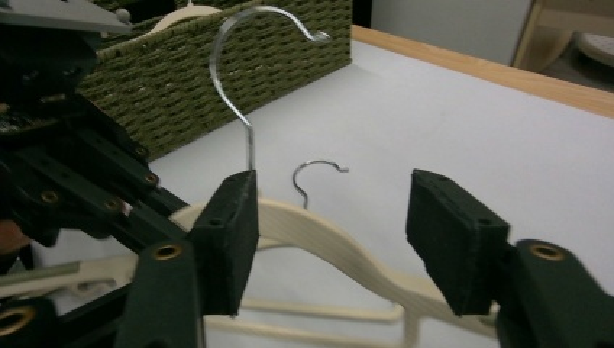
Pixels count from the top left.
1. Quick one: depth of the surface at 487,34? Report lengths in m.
1.266 metres
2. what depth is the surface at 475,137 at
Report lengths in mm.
312 millimetres
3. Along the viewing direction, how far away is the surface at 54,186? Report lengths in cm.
13.6 centimetres
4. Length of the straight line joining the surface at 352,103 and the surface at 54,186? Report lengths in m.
0.311 metres
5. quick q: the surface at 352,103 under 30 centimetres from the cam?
no
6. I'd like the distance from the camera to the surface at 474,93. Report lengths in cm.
36.7 centimetres
